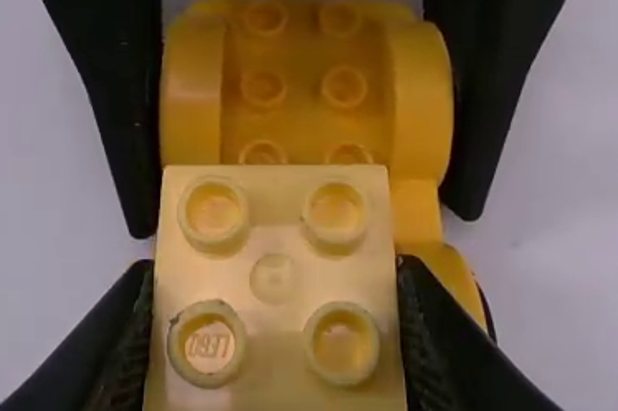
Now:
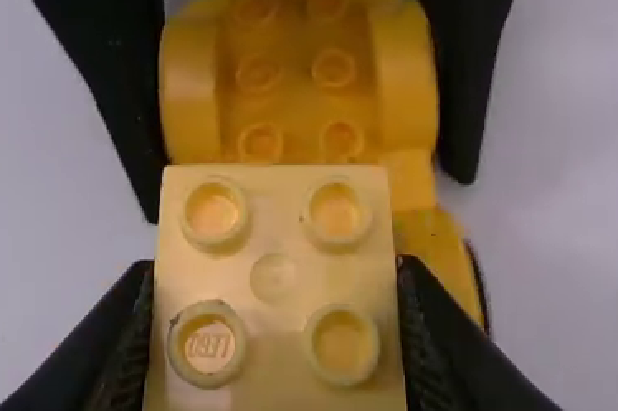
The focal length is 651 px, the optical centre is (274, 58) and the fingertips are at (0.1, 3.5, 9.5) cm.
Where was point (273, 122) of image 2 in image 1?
[277, 139]
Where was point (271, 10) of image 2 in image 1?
[282, 20]
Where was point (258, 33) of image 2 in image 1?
[267, 43]
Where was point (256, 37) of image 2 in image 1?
[265, 46]
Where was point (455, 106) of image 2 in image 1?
[470, 136]
